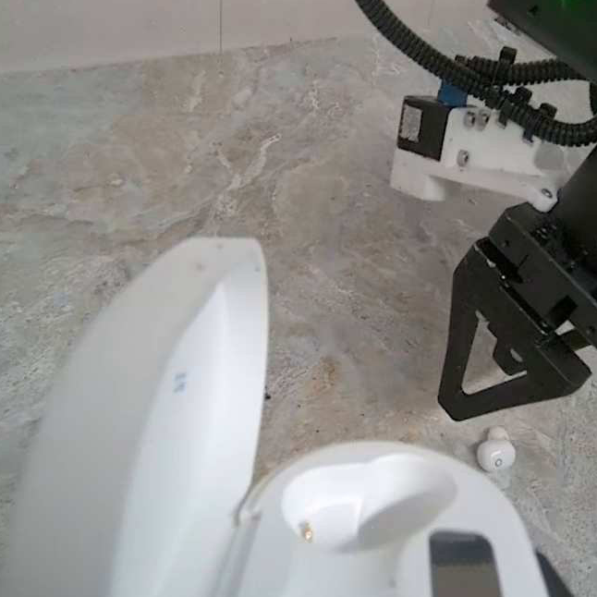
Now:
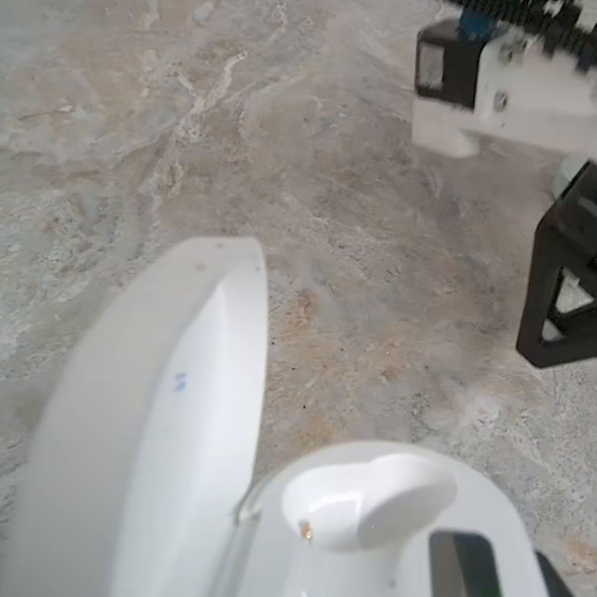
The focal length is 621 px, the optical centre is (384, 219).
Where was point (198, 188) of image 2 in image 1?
hidden
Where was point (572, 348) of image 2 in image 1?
moved
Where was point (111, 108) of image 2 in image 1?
[157, 183]
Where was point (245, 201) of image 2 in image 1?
[276, 272]
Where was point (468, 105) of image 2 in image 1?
moved
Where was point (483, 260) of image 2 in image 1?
hidden
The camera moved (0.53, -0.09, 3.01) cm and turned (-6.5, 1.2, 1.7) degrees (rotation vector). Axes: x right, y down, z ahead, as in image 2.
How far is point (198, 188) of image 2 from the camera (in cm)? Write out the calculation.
Match in image 1: hidden, so can't triangulate
Depth by eye ≈ 37.2 cm
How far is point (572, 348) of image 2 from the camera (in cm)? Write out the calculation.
Match in image 1: it moved, so can't triangulate
Depth by eye ≈ 24.7 cm
